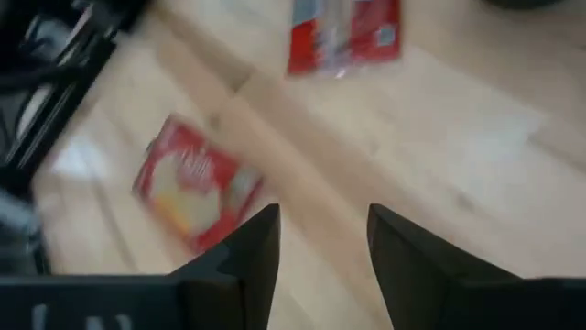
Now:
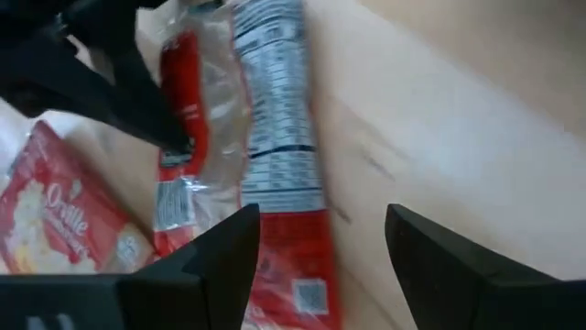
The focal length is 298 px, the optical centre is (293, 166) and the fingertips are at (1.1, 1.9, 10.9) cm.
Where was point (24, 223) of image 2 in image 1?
[162, 178]
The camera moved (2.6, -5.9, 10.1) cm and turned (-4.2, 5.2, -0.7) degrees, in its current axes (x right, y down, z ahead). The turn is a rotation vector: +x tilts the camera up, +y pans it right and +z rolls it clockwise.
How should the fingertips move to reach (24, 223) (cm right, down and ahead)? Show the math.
In image 1: (162, 178)
Lens distortion: small
Corrected for the turn = (162, 178) rotated by (4.2, -5.2, 0.7) degrees = (128, 154)
Disparity in x = 128 - 24 = 104 px
Pixels from centre = 128 - 293 = -165 px
Depth = (focal length * move right - pixels from centre * move ahead) / disparity = (298 * 2.6 - (-165) * 10.1) / 104 = (774.8 - (-1666.5)) / 104 = 2441.3 / 104 = 23.5 cm
Right of the camera ~ -21.5 cm
Down from the camera ~ 4.5 cm
From the fingertips = (right, down, depth) - fingertips = (-21.5, 4.5, 23.5) - (1.1, 1.9, 10.9) = (-22.6, 2.6, 12.6) cm
Between the fingers? no
